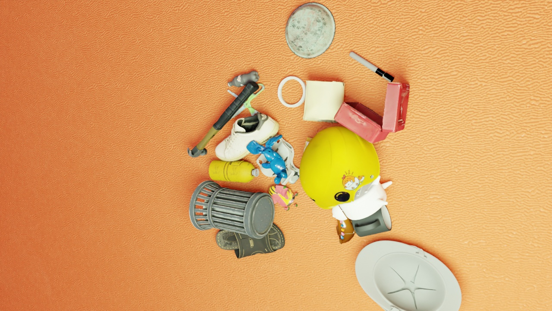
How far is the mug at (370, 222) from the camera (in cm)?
108.7
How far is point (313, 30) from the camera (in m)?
1.12
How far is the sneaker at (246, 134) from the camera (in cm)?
123.9
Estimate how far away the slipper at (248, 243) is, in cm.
130.6
